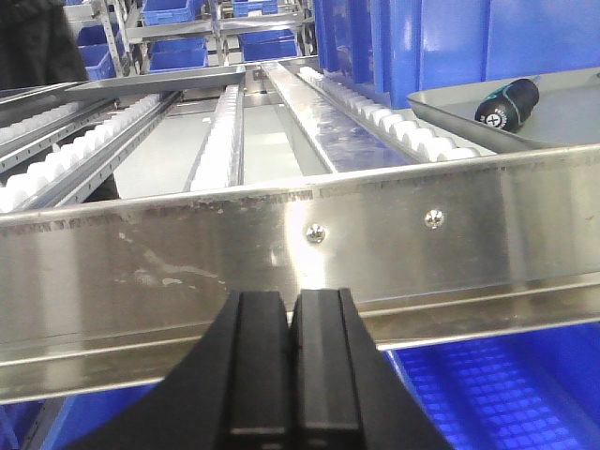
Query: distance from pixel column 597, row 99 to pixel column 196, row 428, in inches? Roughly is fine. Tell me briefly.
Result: distance from pixel column 597, row 99 to pixel column 196, row 428 is roughly 18 inches
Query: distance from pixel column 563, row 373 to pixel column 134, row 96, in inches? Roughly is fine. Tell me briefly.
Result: distance from pixel column 563, row 373 to pixel column 134, row 96 is roughly 37 inches
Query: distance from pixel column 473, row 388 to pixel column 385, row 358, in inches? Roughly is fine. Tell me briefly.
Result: distance from pixel column 473, row 388 to pixel column 385, row 358 is roughly 34 inches
